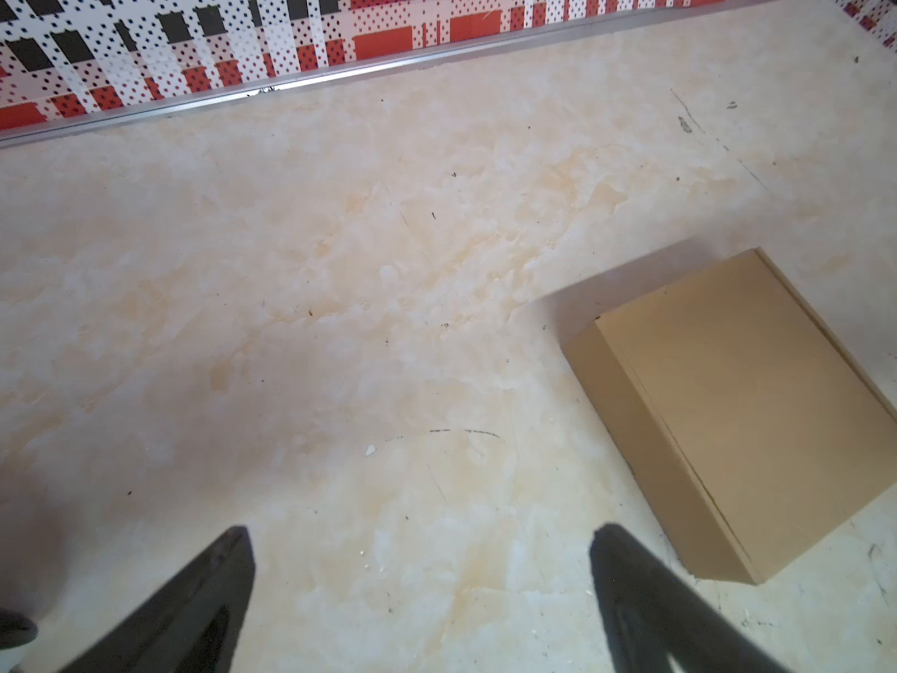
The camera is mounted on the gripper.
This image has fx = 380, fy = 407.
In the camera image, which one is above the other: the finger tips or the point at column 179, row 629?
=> The finger tips.
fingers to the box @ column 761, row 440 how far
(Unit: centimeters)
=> About 24 cm.
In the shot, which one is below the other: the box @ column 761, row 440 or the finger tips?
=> The finger tips.
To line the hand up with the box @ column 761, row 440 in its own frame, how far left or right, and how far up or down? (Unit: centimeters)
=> Right by 20 cm; down by 7 cm.
